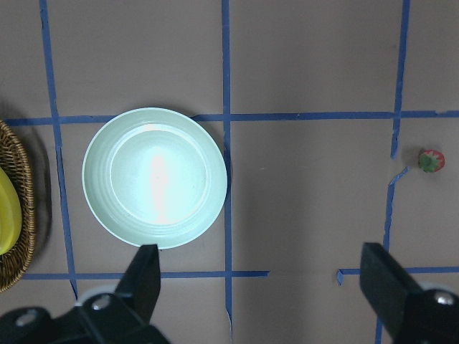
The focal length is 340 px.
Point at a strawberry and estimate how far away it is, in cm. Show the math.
Pixel: (431, 159)
Opposite edges: (431, 150), (431, 172)
Span in pixels = 172 - 150 = 22 px
Real span ≈ 3.1 cm
Depth = focal length × real span / span in pixels = 340 × 3.1 / 22 = 47.9 cm
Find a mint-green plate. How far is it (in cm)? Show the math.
Pixel: (153, 175)
Opposite edges: (83, 169), (226, 185)
Span in pixels = √((226 - 83)² + (185 - 169)²) = 144 px
Real span ≈ 19.6 cm
Depth = focal length × real span / span in pixels = 340 × 19.6 / 144 = 46.3 cm
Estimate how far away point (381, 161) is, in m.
0.482
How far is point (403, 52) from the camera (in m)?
0.453
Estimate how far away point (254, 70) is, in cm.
45.5
